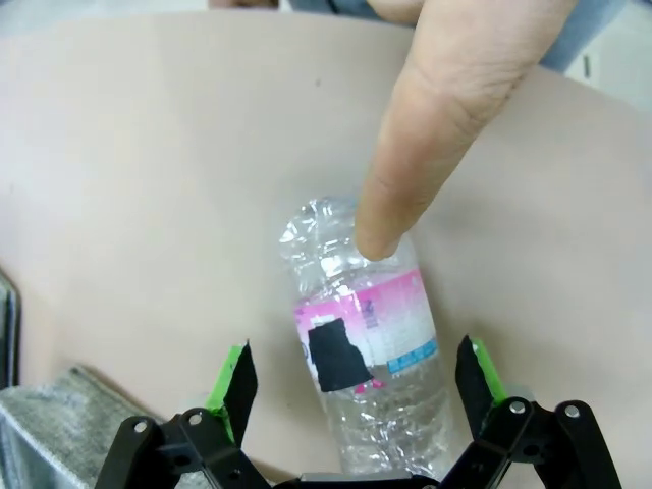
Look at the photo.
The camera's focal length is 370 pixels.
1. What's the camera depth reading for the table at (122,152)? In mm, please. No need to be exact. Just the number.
223
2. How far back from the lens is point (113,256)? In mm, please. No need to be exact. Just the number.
221
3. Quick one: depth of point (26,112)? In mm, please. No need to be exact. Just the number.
266
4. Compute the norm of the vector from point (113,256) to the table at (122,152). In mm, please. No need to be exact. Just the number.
71
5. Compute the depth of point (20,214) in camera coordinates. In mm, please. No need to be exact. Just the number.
257
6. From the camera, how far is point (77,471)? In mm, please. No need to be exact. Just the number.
134
